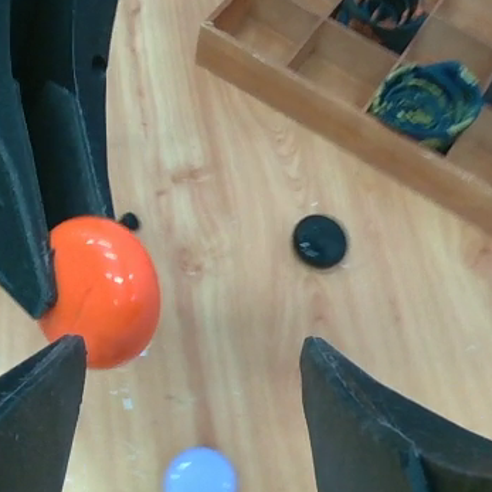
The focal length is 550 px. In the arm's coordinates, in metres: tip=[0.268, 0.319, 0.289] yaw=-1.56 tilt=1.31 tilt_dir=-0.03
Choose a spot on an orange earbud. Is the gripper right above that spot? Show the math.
Orange earbud: pixel (108, 285)
Where the gripper would land: (146, 466)
Offset right in the image ~ -0.024 m
Offset up in the image ~ 0.021 m
Image right, in the arm's axes = (cos(yaw), sin(yaw)) = (cos(-1.56), sin(-1.56)) = (0.011, -1.000)
Image up, in the arm's axes = (-sin(yaw), cos(yaw)) = (1.000, 0.011)
Move = offset right * image right + offset up * image up = -0.024 * (0.011, -1.000) + 0.021 * (1.000, 0.011) = (0.021, 0.024) m
Target = tip + move = (0.268, 0.319) + (0.021, 0.024) = (0.289, 0.343) m
Distance to move = sqrt(0.021**2 + 0.024**2) = 0.032 m
Lined up (within 0.02 m)? 0.032 >= 0.02, so no
